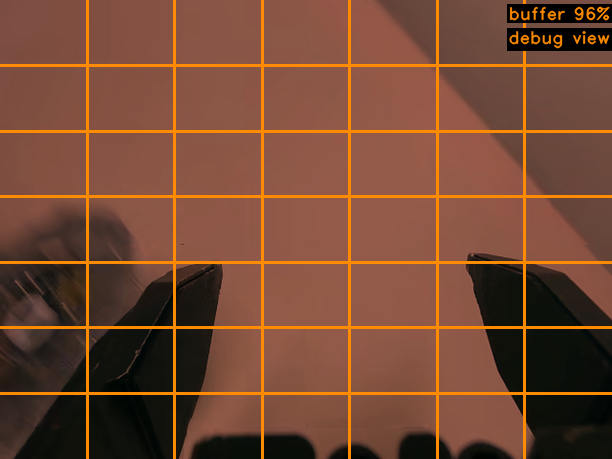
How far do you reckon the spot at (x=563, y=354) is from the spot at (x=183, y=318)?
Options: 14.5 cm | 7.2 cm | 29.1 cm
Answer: 7.2 cm
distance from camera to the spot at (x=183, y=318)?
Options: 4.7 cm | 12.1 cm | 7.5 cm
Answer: 7.5 cm
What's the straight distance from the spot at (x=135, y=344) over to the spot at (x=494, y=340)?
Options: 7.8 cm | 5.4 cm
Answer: 7.8 cm
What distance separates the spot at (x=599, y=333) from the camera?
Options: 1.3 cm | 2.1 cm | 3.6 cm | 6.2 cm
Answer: 6.2 cm
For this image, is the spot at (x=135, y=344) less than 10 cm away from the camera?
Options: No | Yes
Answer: Yes
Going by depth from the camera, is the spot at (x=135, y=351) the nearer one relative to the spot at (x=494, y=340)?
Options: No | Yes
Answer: Yes
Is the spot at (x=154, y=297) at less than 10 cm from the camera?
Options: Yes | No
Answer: Yes
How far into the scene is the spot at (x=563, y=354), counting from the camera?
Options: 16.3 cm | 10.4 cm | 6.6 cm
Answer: 6.6 cm
